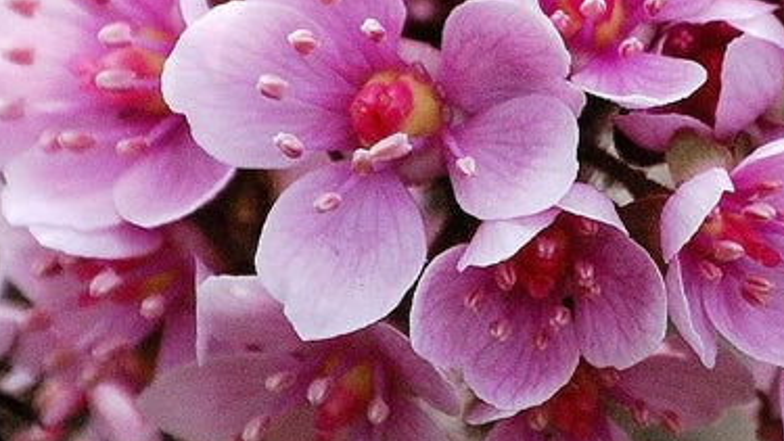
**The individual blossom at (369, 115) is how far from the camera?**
6.3in

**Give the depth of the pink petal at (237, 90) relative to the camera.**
6.2in

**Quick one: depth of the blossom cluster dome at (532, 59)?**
6.1in

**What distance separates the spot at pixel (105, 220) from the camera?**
6.4in

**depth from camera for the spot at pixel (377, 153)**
6.2in

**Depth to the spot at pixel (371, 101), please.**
6.4in

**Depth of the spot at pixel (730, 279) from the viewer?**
6.3in

